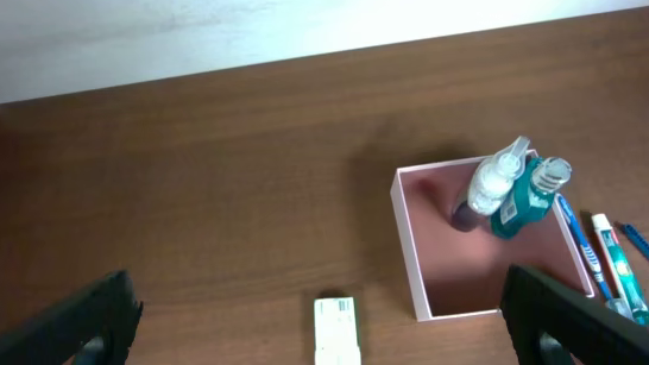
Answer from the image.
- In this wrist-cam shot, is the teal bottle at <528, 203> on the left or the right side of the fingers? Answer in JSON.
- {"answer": "right"}
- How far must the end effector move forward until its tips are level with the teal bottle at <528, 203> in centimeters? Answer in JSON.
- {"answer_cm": 30.9}
